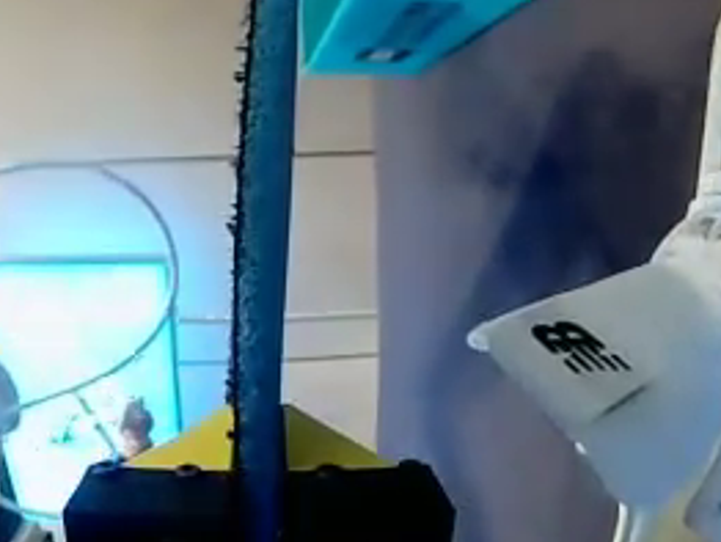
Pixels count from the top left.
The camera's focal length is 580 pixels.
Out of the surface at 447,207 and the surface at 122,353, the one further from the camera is the surface at 122,353.
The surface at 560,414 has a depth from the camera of 12.0 cm.
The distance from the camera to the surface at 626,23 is 30.3 cm.
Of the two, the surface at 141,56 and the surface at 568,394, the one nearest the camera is the surface at 568,394.
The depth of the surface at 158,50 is 160.2 cm.
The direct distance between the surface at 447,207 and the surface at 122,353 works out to 134.7 cm.
